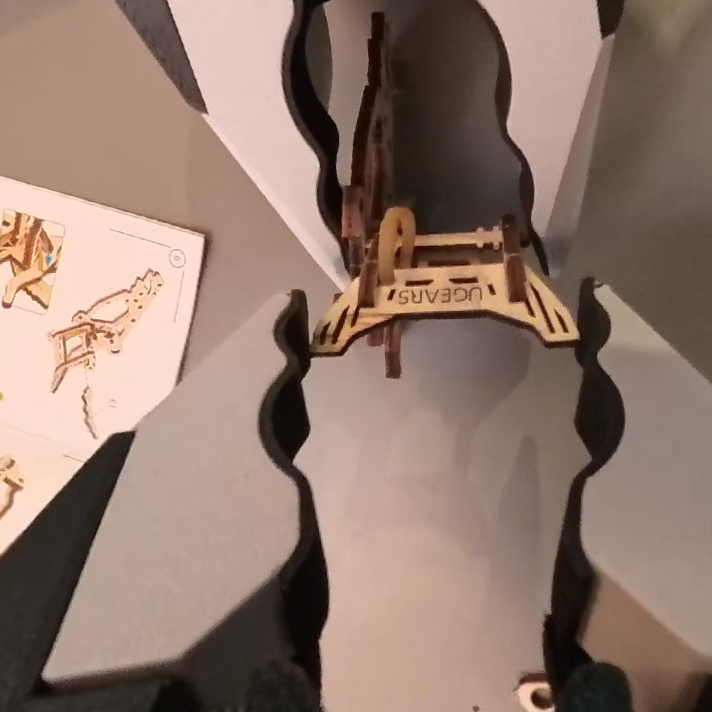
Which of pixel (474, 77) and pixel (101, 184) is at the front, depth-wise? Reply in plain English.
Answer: When pixel (474, 77) and pixel (101, 184) are compared by distance to the camera, the closer is pixel (474, 77).
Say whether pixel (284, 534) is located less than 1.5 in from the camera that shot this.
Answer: nope
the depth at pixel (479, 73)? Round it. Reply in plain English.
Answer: The estimated depth of pixel (479, 73) from the camera is 7 in.
